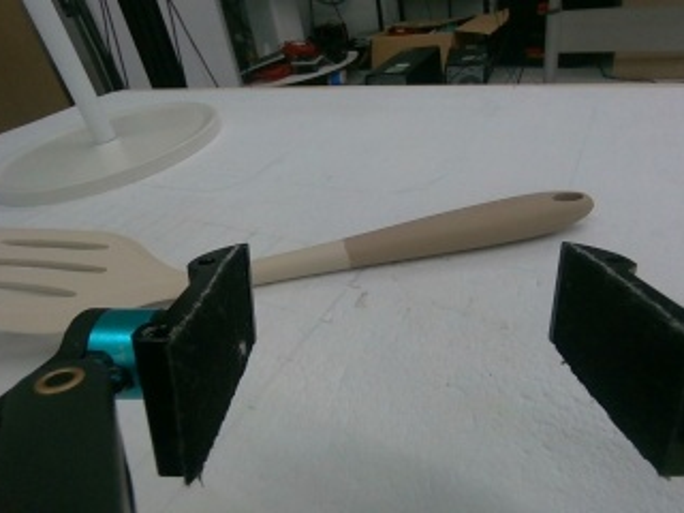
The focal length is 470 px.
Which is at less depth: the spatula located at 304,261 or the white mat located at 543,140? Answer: The spatula.
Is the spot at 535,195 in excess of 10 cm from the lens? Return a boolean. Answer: True
